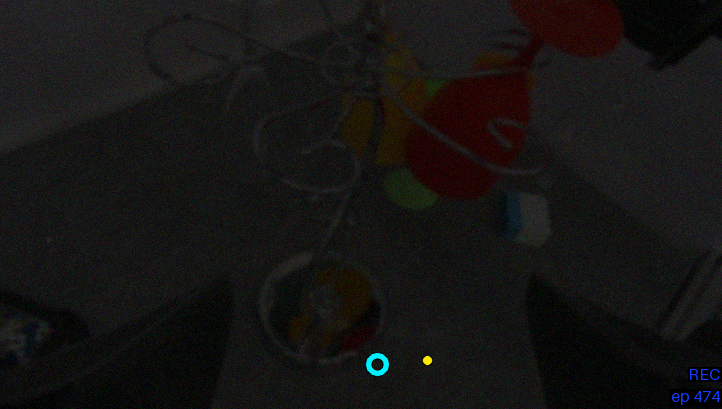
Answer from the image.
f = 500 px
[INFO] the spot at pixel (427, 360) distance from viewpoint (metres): 0.534
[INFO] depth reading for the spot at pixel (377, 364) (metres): 0.522
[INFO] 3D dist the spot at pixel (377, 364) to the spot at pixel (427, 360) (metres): 0.057
